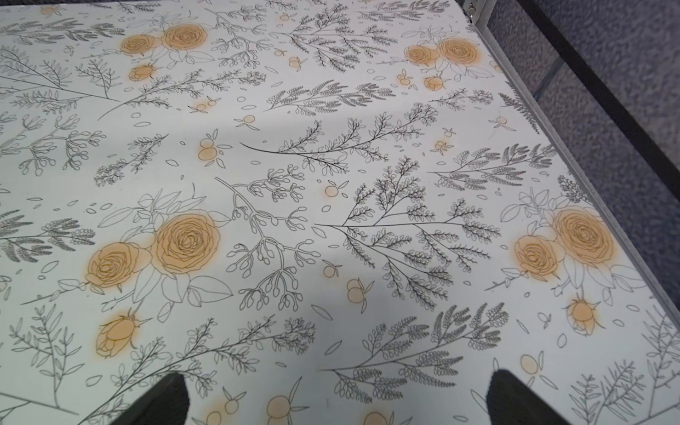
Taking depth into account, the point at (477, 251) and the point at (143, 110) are 27 centimeters apart.
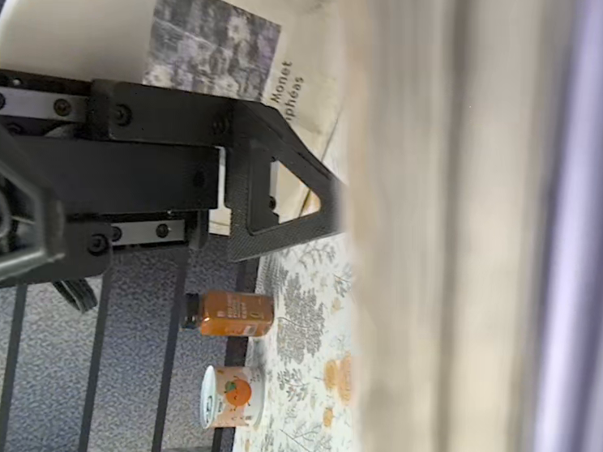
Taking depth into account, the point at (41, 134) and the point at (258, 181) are 8 centimeters apart.
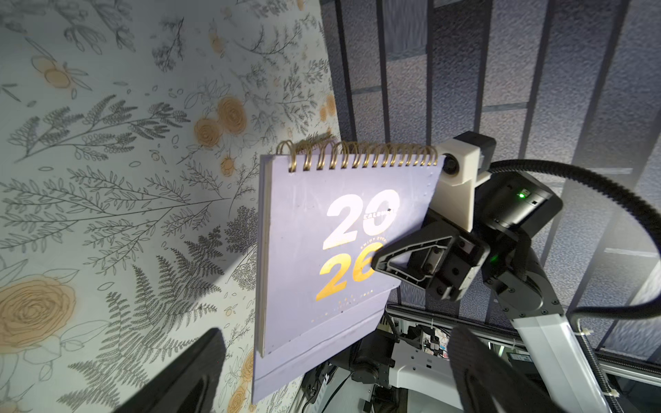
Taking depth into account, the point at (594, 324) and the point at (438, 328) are 39 centimeters apart.
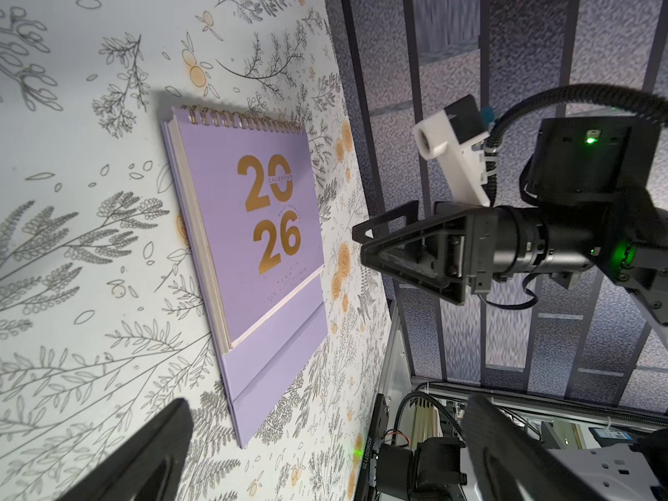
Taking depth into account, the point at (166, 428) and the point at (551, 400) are 90 centimeters apart.
